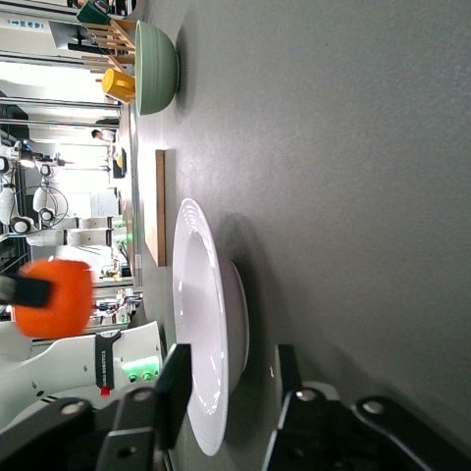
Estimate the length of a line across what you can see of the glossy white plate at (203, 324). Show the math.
Actual size ≈ 16.1 cm
Opposite edges: (203, 213), (220, 444)
Size in the image = √((220 - 203)² + (444 - 213)²) = 232 px
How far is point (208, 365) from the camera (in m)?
0.369
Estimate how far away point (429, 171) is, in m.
0.126
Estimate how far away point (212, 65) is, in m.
0.379
